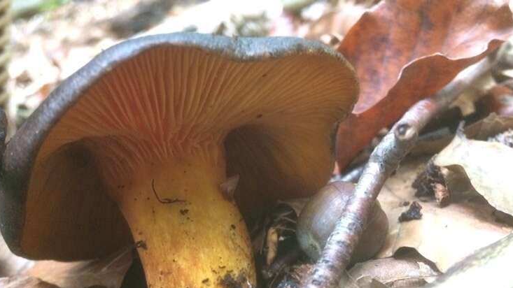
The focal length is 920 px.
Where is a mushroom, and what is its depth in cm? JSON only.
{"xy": [176, 164], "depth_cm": 16.4}
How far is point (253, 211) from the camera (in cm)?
19.0
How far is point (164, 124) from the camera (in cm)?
15.7
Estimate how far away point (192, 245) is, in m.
0.16
